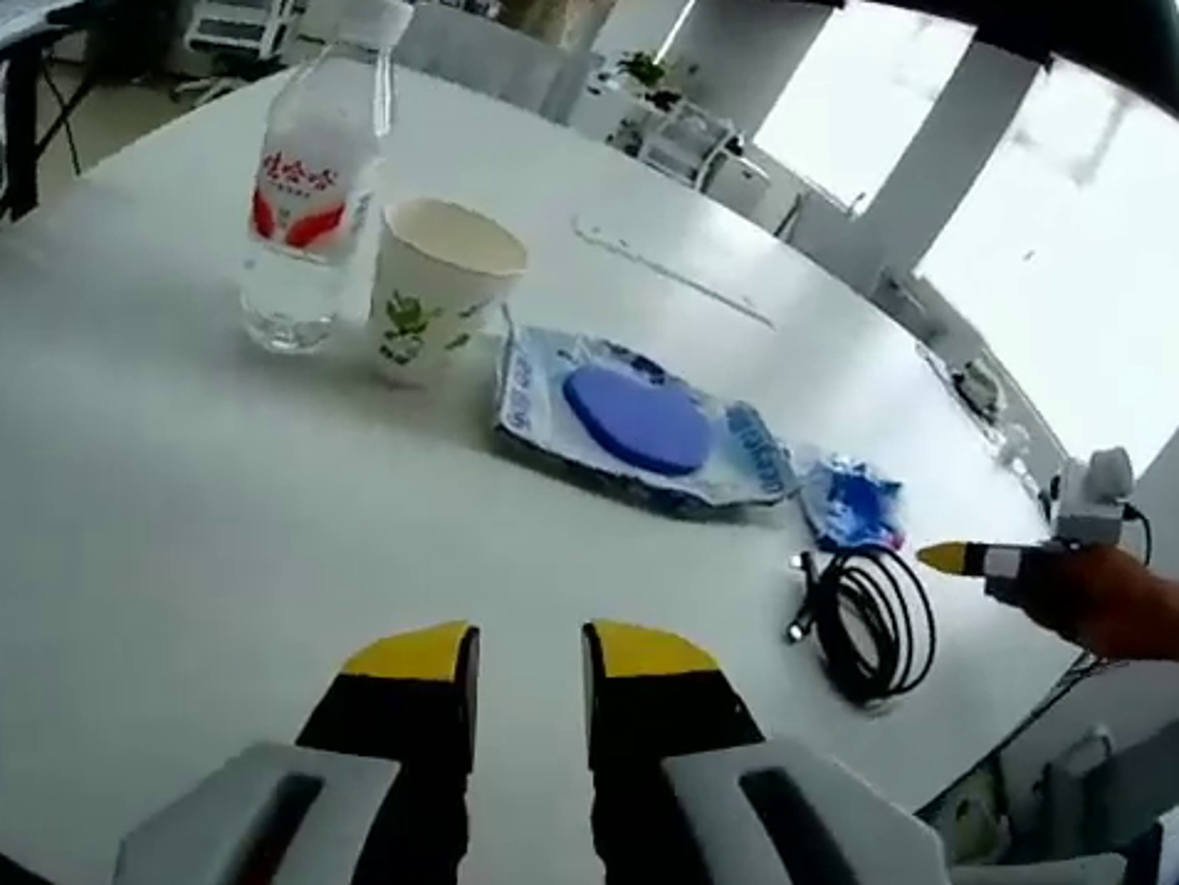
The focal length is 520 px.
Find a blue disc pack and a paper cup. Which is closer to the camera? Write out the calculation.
Blue disc pack: pixel (633, 423), depth: about 31.0 cm
Paper cup: pixel (436, 290), depth: about 22.4 cm
Comparison: 22.4 < 31.0
Closer to the camera: paper cup
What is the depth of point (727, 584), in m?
0.26
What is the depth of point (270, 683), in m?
0.14
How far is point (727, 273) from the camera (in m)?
0.70
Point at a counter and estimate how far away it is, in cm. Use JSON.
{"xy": [97, 525], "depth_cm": 14.2}
